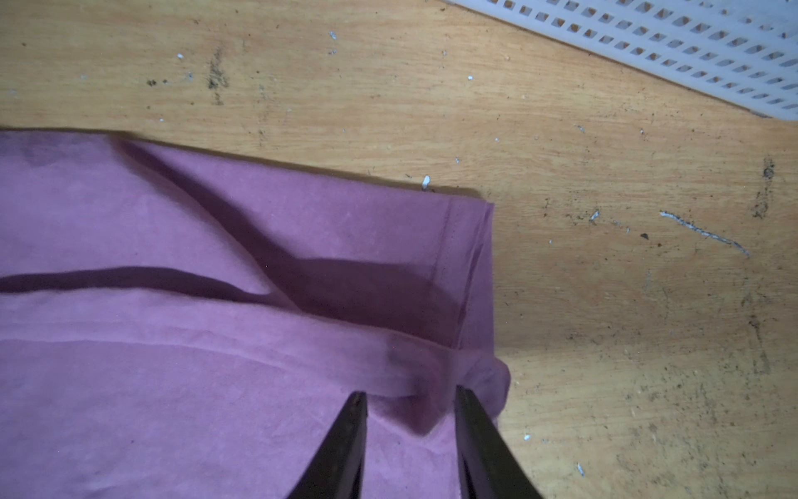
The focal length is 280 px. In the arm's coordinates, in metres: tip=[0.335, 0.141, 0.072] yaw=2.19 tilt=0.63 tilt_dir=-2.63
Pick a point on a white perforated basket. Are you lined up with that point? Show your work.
White perforated basket: pixel (721, 47)
Going straight down, the gripper lands at: (397, 377)
Error right in the picture ~ 0.175 m
Error up in the picture ~ 0.160 m
Picture right, in the arm's axes = (cos(yaw), sin(yaw)) = (cos(2.19), sin(2.19)) = (-0.580, 0.814)
Picture up, in the arm's axes = (-sin(yaw), cos(yaw)) = (-0.814, -0.580)
Move = error right * picture right + error up * picture up = 0.175 * (-0.580, 0.814) + 0.160 * (-0.814, -0.580) = (-0.232, 0.050) m
New position = tip + move = (0.335, 0.141) + (-0.232, 0.050) = (0.103, 0.191) m
Length of the move = sqrt((-0.232)**2 + 0.050**2) = 0.237 m
Lined up (within 0.02 m)? 0.237 >= 0.02, so no
